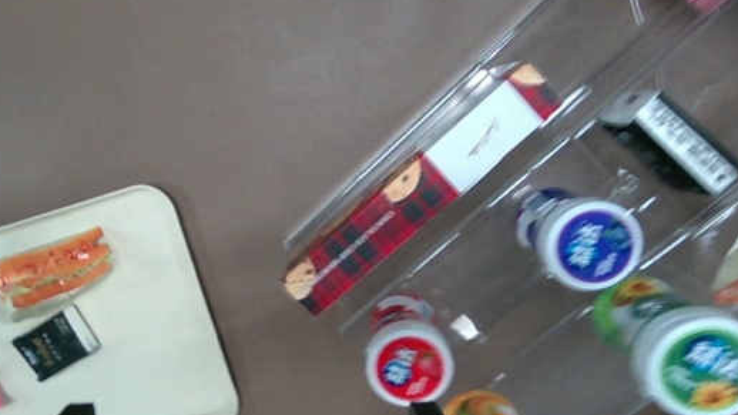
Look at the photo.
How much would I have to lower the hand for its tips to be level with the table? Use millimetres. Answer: 371
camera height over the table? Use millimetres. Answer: 512
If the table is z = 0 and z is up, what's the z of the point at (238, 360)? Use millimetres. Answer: 0
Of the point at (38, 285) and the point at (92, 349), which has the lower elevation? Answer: point at (92, 349)
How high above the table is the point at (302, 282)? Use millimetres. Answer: 111
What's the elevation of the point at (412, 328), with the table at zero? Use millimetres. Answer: 162
